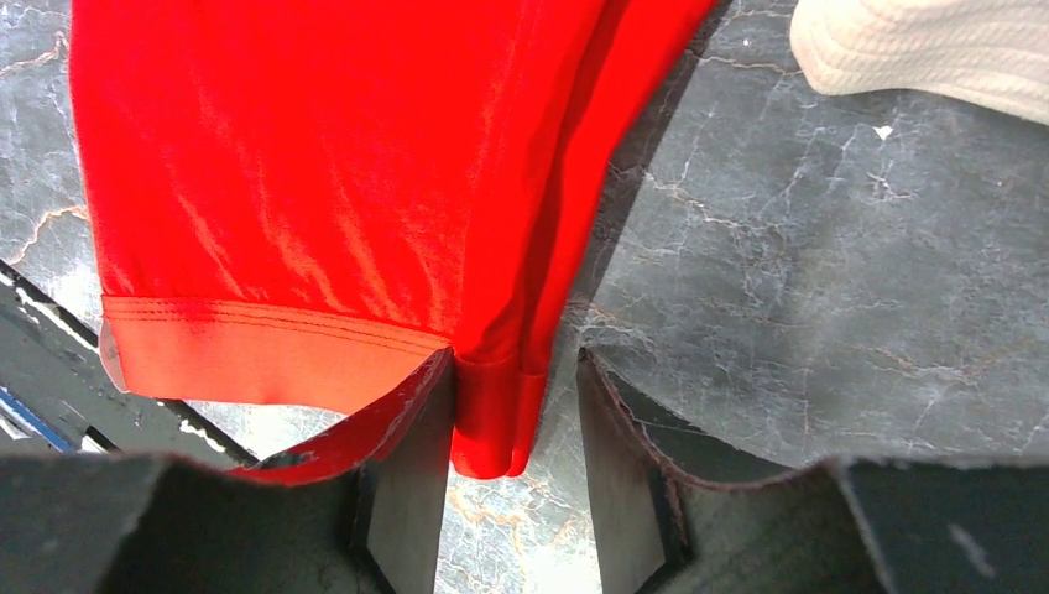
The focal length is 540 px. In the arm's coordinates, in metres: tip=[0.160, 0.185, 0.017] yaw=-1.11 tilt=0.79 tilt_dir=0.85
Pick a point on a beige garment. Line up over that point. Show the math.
Beige garment: pixel (955, 48)
Going straight down, the gripper lands at: (516, 358)
Gap right in the picture: about 0.083 m
Gap up in the picture: about 0.065 m
Picture right, in the arm's axes = (cos(yaw), sin(yaw)) = (cos(-1.11), sin(-1.11)) = (0.445, -0.896)
Picture up, in the arm's axes = (-sin(yaw), cos(yaw)) = (0.896, 0.445)
Move = gap right * picture right + gap up * picture up = 0.083 * (0.445, -0.896) + 0.065 * (0.896, 0.445) = (0.095, -0.045) m
Target = tip + move = (0.160, 0.185) + (0.095, -0.045) = (0.255, 0.140) m
Length of the move = sqrt(0.095^2 + (-0.045)^2) = 0.105 m
Lined up already (within 0.02 m)? 0.105 >= 0.02, so no
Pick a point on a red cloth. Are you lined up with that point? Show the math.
Red cloth: pixel (344, 151)
Going straight down, the gripper lands at: (516, 358)
Gap right in the picture: about -0.056 m
Gap up in the picture: about 0.058 m
Picture right, in the arm's axes = (cos(yaw), sin(yaw)) = (cos(-1.11), sin(-1.11)) = (0.445, -0.896)
Picture up, in the arm's axes = (-sin(yaw), cos(yaw)) = (0.896, 0.445)
Move = gap right * picture right + gap up * picture up = -0.056 * (0.445, -0.896) + 0.058 * (0.896, 0.445) = (0.027, 0.076) m
Target = tip + move = (0.160, 0.185) + (0.027, 0.076) = (0.187, 0.261) m
Length of the move = sqrt(0.027^2 + 0.076^2) = 0.081 m
Lined up (within 0.02 m)? 0.081 >= 0.02, so no
